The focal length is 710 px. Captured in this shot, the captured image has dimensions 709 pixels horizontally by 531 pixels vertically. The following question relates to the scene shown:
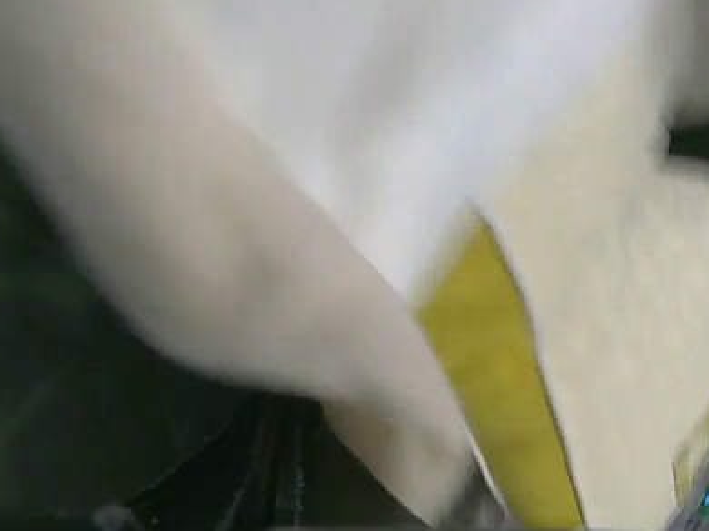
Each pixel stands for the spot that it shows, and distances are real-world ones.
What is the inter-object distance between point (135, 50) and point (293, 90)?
34 millimetres

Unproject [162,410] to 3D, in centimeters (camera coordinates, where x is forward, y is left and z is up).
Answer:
(18.5, 5.1, -3.8)

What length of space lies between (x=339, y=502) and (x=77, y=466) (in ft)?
0.358

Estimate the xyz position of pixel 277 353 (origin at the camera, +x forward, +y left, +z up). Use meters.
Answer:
(0.122, 0.013, -0.015)

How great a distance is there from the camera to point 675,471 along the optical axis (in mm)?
323

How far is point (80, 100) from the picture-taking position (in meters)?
0.106

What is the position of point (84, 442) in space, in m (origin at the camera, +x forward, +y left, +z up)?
(0.167, 0.066, -0.043)

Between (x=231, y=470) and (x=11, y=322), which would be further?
(x=11, y=322)

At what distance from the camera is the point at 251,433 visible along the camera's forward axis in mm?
105

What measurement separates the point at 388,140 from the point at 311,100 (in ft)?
0.067

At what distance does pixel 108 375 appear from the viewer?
0.557 ft

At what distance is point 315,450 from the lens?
99mm

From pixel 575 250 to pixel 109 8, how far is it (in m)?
0.152

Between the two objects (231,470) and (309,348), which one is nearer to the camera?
(231,470)

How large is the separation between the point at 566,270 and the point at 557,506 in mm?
117

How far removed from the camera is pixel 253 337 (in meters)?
0.120

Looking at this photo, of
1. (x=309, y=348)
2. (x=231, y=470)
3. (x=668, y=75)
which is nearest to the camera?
(x=231, y=470)

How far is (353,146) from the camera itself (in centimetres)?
14.4

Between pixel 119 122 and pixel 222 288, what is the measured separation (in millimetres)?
30

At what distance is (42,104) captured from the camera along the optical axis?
106 mm

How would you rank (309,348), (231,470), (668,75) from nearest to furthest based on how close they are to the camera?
(231,470) < (309,348) < (668,75)

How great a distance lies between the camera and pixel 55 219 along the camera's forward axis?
0.153 metres

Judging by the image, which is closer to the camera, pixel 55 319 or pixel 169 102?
pixel 169 102
